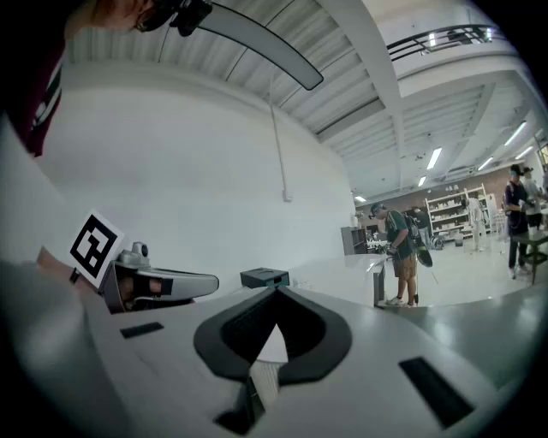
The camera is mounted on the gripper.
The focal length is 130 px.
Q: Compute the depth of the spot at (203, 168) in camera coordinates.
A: About 0.67 m.
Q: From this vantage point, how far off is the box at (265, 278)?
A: The box at (265, 278) sits about 0.54 m away.
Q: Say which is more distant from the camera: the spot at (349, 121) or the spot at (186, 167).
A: The spot at (349, 121) is the farther one.
